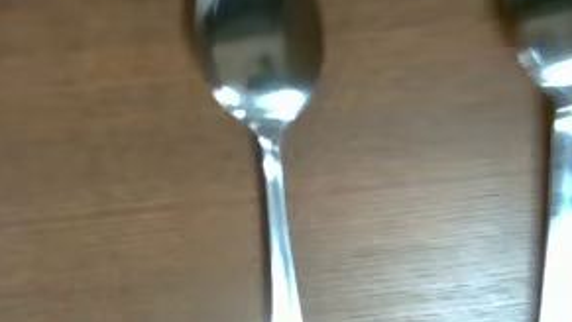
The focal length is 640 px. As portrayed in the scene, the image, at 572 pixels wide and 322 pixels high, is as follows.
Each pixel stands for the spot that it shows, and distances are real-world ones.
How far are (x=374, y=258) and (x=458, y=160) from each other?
0.159ft

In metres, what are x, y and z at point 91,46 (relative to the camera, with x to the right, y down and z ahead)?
(-0.064, -0.038, 0.214)

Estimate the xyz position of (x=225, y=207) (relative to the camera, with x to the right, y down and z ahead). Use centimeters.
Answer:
(-2.2, 1.7, 23.2)

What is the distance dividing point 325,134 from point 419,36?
0.047m

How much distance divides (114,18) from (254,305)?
4.55 inches

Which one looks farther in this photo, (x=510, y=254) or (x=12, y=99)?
(x=510, y=254)

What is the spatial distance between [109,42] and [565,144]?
0.542 ft

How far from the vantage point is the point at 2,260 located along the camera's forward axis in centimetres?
23.2

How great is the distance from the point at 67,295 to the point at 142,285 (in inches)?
1.09

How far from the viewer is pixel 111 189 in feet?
0.747

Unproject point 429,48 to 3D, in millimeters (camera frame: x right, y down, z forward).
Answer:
(50, -39, 220)

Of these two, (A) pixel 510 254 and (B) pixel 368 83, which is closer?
(B) pixel 368 83

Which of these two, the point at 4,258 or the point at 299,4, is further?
the point at 4,258

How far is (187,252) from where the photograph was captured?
23.6cm

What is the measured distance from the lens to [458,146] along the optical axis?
0.231 m

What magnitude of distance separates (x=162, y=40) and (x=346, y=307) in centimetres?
12.1

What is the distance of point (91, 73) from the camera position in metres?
0.216

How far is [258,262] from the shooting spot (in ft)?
0.782

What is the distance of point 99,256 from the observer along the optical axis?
0.234 metres

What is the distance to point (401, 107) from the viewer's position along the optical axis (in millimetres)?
226

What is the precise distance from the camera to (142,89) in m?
0.219
